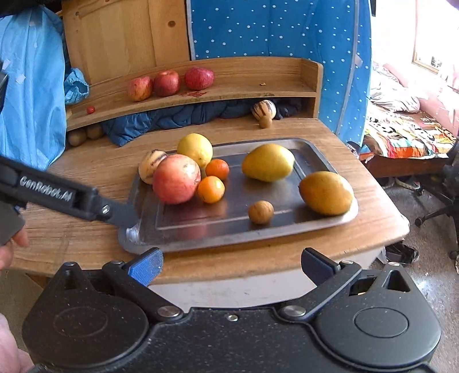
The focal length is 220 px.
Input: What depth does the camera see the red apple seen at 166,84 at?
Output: Its depth is about 42.0 cm.
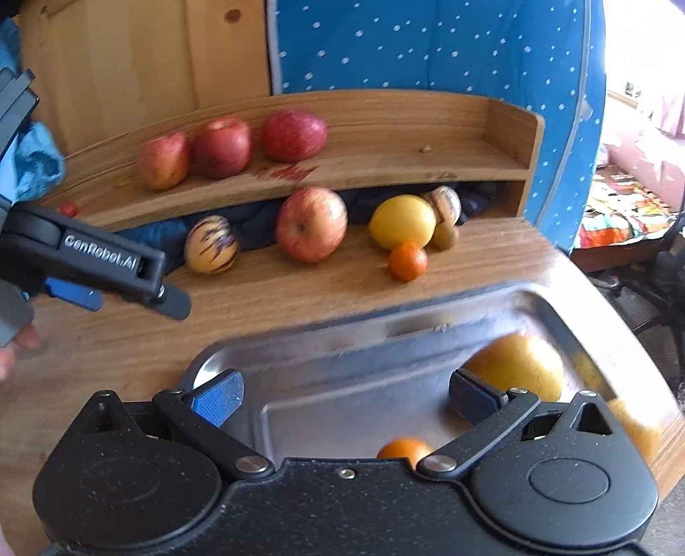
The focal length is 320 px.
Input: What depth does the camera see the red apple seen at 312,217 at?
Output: Its depth is about 26.4 cm.
